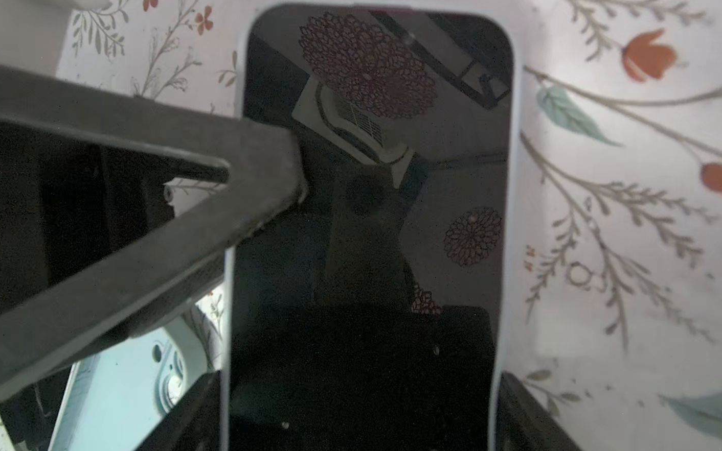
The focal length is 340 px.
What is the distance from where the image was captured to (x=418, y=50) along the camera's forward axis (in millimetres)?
89

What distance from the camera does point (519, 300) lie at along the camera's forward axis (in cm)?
9.8

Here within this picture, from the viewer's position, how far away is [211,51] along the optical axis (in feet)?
0.491

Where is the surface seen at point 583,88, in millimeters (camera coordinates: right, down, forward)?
(59, -34, 89)

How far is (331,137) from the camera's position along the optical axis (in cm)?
9.0

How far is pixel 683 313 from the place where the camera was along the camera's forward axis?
0.272 ft

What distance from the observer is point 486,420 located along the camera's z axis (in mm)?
93

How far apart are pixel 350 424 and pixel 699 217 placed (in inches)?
3.83

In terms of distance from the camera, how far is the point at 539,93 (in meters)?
0.093

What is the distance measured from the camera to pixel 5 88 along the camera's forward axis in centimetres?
6.2

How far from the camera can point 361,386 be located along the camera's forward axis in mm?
93

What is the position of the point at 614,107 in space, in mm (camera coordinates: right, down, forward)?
(65, -29, 86)

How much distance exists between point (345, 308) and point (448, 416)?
37mm

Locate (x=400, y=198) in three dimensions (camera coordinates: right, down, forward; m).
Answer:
(0.010, -0.007, 0.091)

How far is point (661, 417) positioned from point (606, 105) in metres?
0.073

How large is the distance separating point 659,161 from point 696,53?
0.97 inches

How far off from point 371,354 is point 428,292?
2.1 cm
